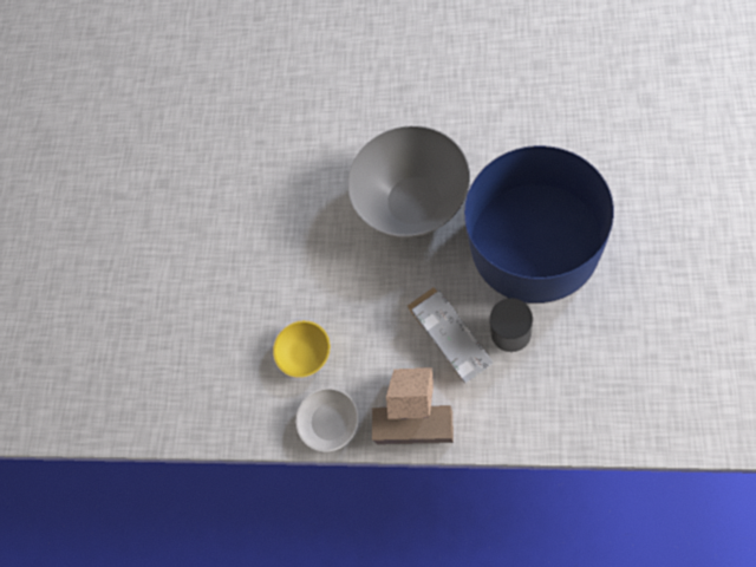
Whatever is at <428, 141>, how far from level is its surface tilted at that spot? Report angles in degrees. 61 deg
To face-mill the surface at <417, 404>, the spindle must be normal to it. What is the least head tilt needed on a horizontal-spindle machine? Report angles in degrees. 53 deg
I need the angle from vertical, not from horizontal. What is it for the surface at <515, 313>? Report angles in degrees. 90 deg
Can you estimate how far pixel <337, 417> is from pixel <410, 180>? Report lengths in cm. 34 cm
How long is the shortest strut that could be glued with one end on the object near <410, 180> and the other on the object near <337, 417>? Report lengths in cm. 21 cm
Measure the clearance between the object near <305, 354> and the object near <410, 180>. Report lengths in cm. 14 cm
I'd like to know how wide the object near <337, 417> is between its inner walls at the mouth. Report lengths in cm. 8 cm
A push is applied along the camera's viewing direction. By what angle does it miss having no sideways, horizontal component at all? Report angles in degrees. 22 deg
